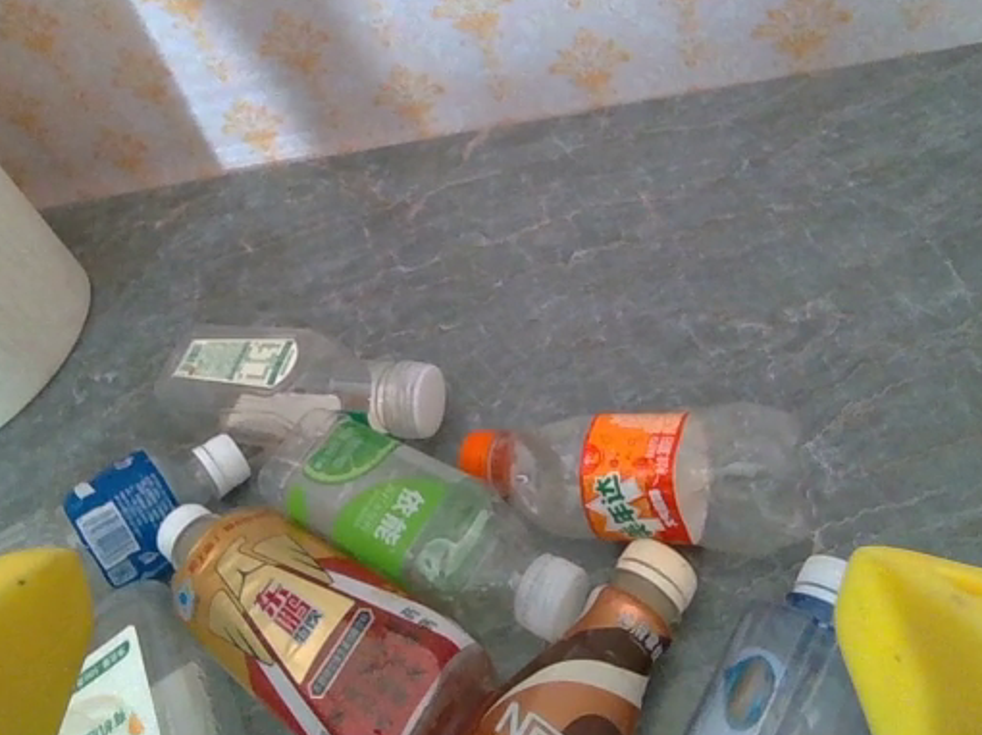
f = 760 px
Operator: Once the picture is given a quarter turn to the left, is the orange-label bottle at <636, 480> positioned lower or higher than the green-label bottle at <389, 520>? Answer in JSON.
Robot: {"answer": "higher"}
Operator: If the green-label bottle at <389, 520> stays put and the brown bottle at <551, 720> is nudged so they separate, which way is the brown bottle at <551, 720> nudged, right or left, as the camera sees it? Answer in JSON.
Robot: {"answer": "right"}
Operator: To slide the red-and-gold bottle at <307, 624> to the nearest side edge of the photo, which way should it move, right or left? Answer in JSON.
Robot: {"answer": "left"}
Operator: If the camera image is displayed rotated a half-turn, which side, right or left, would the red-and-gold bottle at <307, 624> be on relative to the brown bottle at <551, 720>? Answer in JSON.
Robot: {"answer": "right"}
